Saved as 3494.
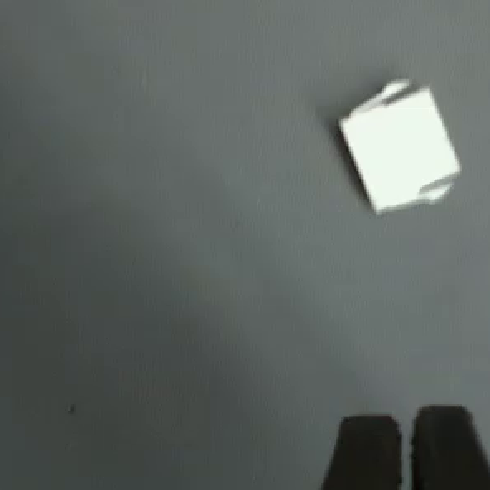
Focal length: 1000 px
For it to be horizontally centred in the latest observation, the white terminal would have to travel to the left.
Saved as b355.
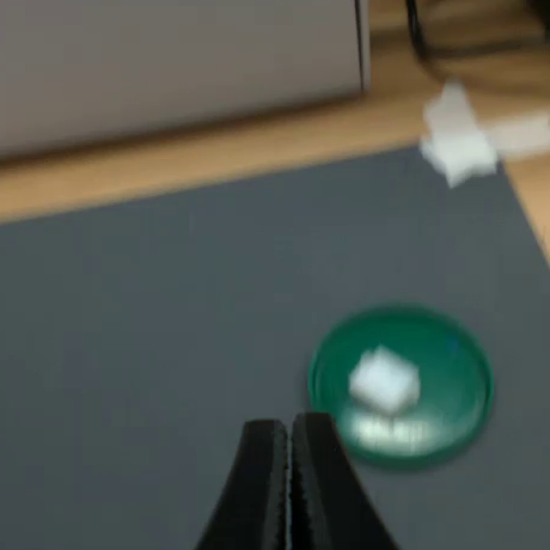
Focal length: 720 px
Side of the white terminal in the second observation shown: right.
